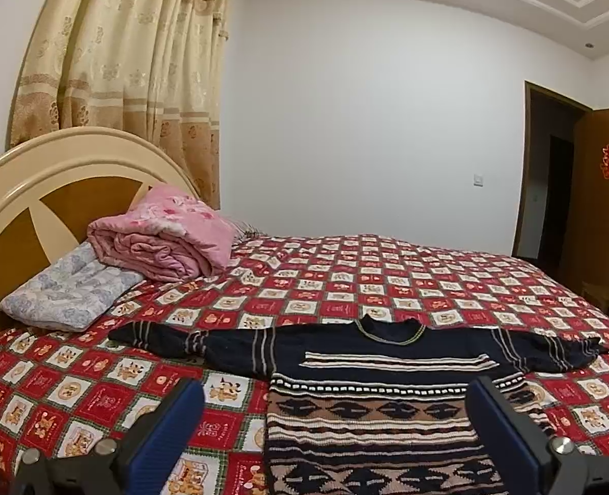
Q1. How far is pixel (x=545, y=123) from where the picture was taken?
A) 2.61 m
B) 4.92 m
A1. A

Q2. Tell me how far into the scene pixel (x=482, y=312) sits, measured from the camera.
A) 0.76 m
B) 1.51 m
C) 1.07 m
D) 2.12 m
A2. A

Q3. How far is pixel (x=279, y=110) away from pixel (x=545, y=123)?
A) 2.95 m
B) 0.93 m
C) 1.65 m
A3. A

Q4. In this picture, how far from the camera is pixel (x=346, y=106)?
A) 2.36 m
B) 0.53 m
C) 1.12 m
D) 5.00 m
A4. A

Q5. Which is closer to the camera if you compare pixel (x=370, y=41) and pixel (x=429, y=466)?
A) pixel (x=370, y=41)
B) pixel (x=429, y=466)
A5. B

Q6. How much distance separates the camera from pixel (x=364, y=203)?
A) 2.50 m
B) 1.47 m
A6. A

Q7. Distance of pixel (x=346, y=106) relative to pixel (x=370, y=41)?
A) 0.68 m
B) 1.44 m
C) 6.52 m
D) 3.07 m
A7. A

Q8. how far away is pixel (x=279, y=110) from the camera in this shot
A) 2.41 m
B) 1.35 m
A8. A

